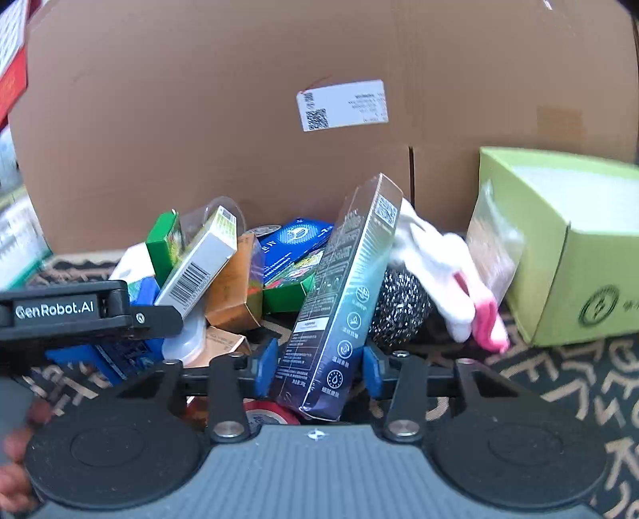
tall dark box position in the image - (344, 300)
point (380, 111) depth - 24.3 cm
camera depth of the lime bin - 11.7 cm
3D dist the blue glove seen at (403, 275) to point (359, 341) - not visible
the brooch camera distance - not in the image
